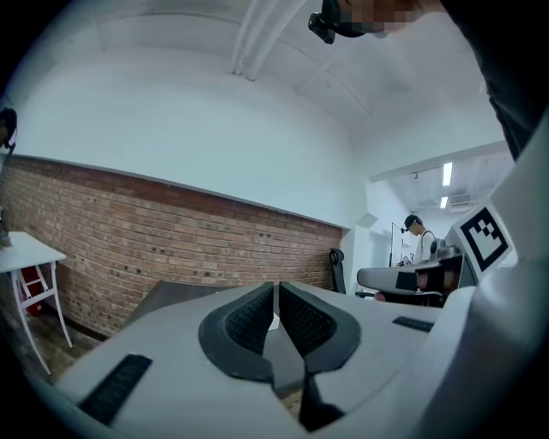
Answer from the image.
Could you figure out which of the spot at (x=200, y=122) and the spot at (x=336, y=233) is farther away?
the spot at (x=336, y=233)
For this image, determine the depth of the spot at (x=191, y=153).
roughly 28.9 inches
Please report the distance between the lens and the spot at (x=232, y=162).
roughly 34.4 inches
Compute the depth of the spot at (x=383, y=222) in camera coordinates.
roughly 83.4 inches
